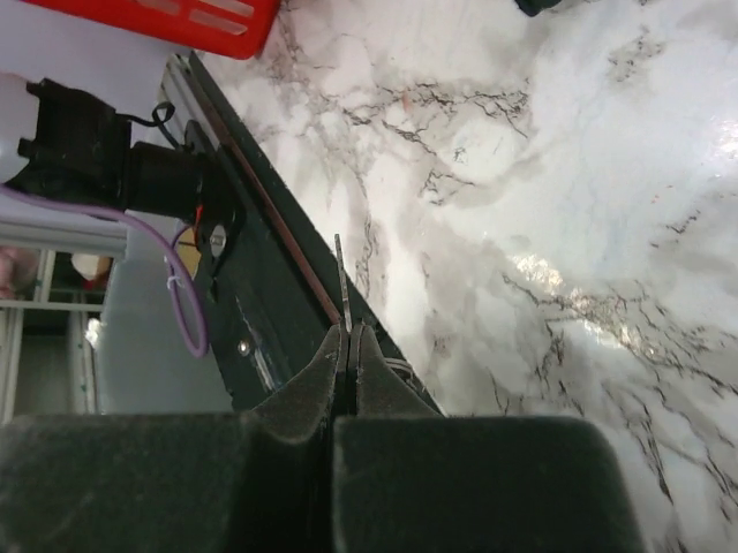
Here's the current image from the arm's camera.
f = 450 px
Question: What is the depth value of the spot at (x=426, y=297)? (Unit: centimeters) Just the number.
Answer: 19.9

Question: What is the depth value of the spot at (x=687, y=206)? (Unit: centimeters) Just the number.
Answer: 12.5

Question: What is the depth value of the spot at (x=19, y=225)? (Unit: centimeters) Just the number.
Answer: 63.9

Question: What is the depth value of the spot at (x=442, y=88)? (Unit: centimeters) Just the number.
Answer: 20.3

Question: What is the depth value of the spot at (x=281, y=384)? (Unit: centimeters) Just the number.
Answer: 28.7

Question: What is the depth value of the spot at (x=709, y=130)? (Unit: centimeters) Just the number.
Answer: 12.2

